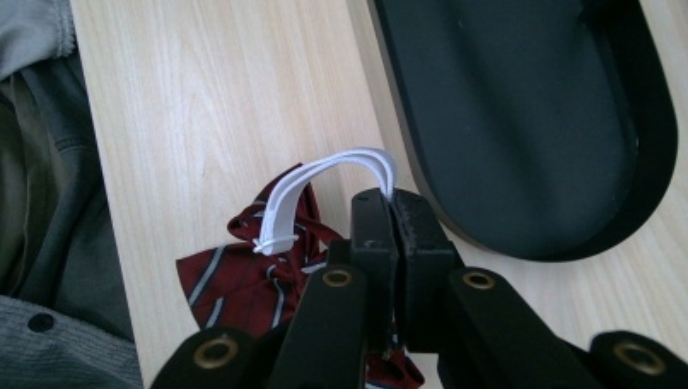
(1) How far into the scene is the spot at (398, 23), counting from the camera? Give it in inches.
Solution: About 9.8 inches
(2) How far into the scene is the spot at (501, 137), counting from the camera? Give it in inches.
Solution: About 9.5 inches
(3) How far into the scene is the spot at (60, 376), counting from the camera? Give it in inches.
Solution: About 12.3 inches
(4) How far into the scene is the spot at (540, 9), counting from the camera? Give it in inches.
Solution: About 9.8 inches
